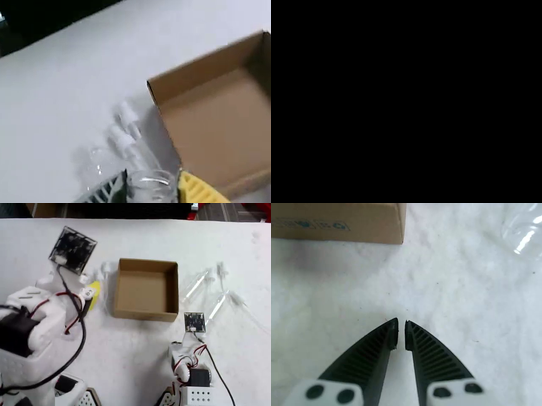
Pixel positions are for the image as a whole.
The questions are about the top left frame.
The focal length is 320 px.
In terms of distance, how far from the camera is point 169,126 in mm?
383

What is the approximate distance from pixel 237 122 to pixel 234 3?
0.577 feet

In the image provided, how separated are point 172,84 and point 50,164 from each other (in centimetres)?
17.6

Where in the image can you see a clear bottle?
[151, 202]

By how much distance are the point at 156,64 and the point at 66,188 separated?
0.191m

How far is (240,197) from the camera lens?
34.0cm

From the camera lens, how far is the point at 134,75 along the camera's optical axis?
0.427 metres

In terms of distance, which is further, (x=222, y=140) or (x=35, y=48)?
(x=35, y=48)

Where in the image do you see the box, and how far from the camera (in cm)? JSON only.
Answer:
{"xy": [244, 120], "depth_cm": 37.2}

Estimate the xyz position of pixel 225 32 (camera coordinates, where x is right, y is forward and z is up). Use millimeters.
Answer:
(120, 429, 91)

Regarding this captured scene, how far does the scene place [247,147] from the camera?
1.177 feet

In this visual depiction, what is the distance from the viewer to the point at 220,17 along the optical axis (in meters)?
0.441

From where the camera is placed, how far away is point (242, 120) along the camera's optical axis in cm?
37.3

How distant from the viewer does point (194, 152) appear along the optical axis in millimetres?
367

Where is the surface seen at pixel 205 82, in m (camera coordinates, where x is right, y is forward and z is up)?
(0.087, 0.399, 0.023)

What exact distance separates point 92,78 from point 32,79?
0.085 m

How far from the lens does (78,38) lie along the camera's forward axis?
0.467m
